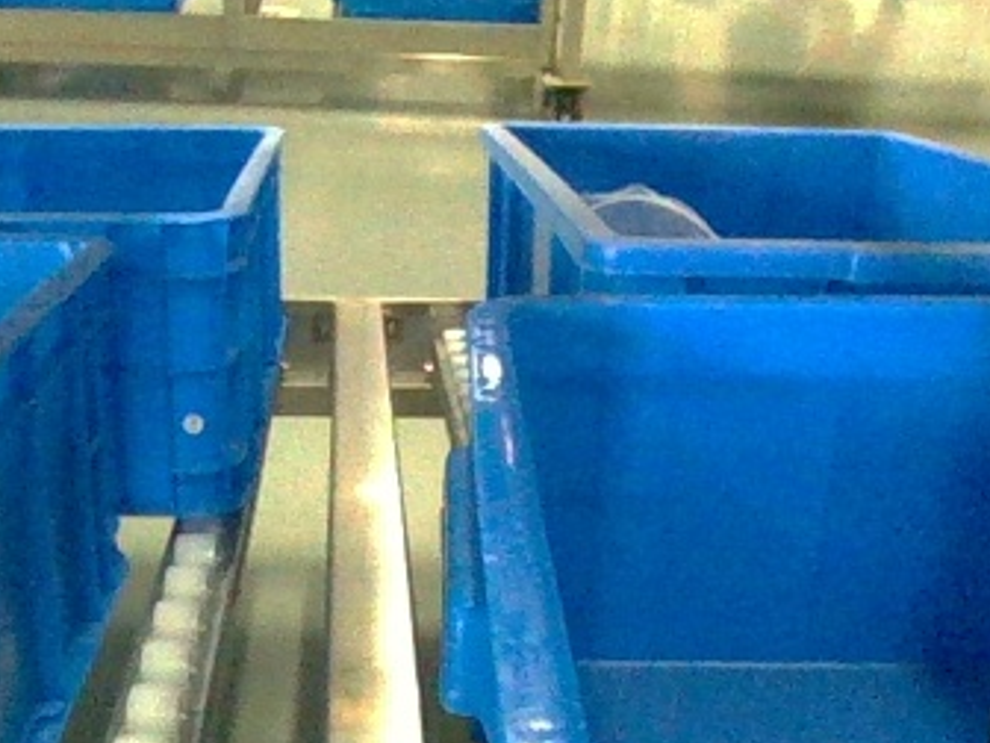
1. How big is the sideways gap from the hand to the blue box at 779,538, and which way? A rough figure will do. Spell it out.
Right six inches
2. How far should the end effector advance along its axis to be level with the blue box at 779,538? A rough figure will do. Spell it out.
Thirteen inches
